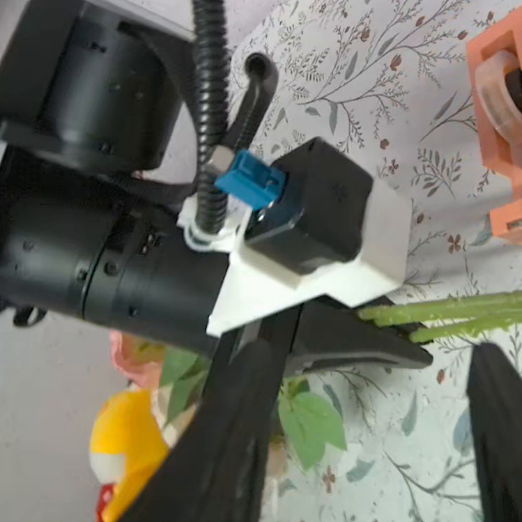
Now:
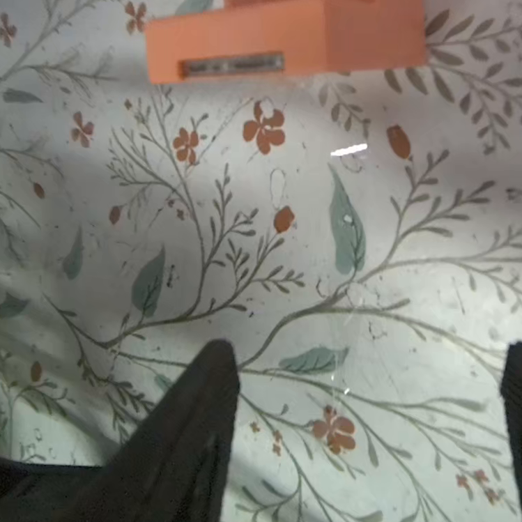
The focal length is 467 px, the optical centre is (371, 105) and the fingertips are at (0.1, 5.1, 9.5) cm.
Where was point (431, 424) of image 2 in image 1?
out of view
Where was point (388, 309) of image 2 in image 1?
out of view
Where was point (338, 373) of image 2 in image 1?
out of view
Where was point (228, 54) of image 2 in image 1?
out of view
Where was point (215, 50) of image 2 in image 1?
[521, 214]
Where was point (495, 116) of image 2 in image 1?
out of view
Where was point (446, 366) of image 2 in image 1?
out of view
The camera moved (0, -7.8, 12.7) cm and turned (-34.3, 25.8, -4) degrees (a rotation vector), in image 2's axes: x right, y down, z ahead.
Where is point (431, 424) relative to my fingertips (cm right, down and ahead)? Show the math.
Same point in image 1: out of view, so can't triangulate
Depth: about 14.1 cm
Right of the camera: about 1.8 cm
Down from the camera: about 9.0 cm
Offset = (right, down, depth) - fingertips = (1.8, 9.0, 14.1) - (0.1, 5.1, 9.5) = (1.7, 3.9, 4.6) cm
Between the fingers? no
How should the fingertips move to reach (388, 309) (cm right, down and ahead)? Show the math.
Same point in image 1: out of view, so can't triangulate
Depth: about 14.4 cm
Right of the camera: about 0.5 cm
Down from the camera: about 5.9 cm
Offset = (right, down, depth) - fingertips = (0.5, 5.9, 14.4) - (0.1, 5.1, 9.5) = (0.4, 0.8, 4.9) cm
Between the fingers? no
